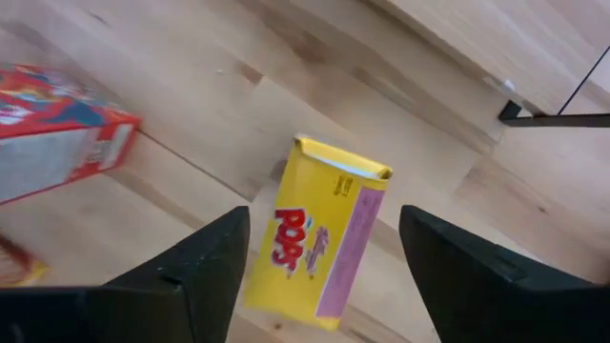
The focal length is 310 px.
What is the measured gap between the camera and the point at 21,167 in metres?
0.141

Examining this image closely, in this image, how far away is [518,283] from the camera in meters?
0.058

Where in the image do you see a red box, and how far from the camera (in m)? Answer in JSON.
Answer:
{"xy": [57, 143], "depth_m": 0.155}

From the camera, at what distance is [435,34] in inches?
7.22

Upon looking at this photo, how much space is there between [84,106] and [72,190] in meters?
0.087

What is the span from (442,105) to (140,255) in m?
0.264

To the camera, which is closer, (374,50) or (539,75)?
(539,75)

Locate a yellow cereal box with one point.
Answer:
(319, 243)

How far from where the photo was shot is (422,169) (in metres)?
0.238

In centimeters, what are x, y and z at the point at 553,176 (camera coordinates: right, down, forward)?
(19.4, 0.6, 23.8)

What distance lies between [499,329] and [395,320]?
219 millimetres

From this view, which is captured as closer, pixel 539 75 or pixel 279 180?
pixel 539 75

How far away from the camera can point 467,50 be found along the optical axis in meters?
0.183

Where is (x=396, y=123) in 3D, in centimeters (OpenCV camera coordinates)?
(6.9, -3.5, 23.4)

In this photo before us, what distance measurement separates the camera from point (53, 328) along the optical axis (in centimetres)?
3.4

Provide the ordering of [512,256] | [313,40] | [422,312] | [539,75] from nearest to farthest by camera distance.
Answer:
[512,256] < [539,75] < [313,40] < [422,312]

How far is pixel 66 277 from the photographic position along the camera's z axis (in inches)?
9.87

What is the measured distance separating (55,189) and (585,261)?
0.427 m

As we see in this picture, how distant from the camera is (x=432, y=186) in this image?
0.240m
